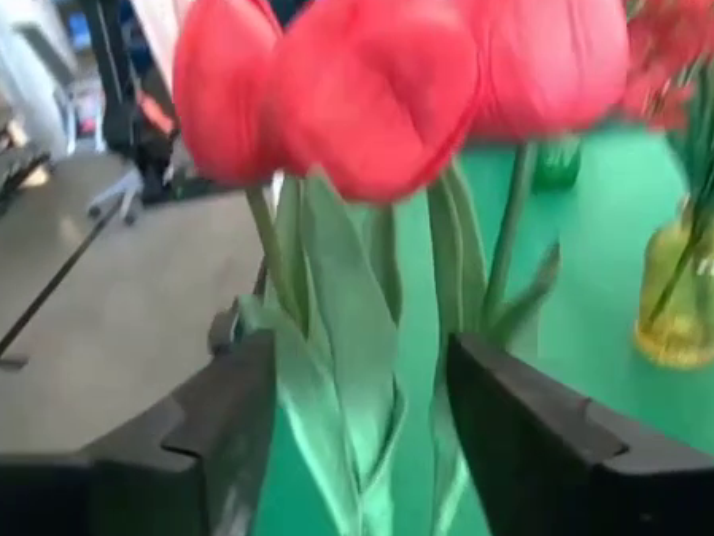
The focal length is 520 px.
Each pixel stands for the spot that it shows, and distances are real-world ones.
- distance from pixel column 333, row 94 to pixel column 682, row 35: 21.3cm
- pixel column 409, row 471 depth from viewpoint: 39.5cm
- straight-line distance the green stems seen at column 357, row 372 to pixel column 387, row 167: 4.9cm
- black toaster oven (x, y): not in view
